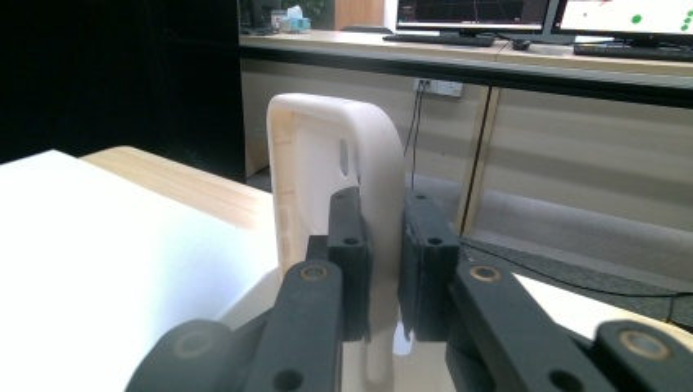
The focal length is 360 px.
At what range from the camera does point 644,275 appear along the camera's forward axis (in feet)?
4.188

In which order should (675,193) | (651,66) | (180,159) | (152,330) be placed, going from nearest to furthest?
(152,330) → (651,66) → (675,193) → (180,159)

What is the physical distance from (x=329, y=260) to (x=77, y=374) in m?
0.240

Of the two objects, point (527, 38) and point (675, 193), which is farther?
point (527, 38)

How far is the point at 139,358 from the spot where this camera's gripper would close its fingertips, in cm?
21.4

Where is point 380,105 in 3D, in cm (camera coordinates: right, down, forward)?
(13.3, -35.3, 139.7)

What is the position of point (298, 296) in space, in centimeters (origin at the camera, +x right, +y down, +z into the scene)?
(-0.9, 1.8, 6.3)

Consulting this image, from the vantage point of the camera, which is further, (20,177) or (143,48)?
(143,48)

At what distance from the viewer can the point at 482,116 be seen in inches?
48.93

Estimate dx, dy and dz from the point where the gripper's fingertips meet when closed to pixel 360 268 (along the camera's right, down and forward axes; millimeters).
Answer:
(-6, 10, -33)

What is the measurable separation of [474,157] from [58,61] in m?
1.494

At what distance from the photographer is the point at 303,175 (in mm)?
203

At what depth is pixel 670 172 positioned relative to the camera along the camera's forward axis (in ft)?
3.480

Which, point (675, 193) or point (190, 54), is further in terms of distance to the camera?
point (190, 54)

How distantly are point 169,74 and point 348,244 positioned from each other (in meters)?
1.566

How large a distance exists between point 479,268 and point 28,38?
1560mm

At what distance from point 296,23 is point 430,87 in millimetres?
853

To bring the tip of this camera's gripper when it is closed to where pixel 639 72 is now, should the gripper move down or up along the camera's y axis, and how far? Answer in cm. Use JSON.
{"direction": "up", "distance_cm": 34.4}

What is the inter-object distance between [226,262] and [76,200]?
234 millimetres

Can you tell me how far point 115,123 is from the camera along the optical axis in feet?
4.554

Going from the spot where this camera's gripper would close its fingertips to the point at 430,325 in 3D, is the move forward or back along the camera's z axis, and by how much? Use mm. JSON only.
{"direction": "back", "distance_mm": 32}

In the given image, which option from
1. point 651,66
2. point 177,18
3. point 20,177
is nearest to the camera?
point 20,177

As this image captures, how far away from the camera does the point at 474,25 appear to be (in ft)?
4.702

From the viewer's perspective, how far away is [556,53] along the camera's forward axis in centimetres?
115.0

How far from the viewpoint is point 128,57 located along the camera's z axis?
1.362m

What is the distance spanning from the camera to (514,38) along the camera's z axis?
1.406 meters

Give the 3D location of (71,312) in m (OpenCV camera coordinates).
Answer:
(-0.207, 0.089, 0.266)
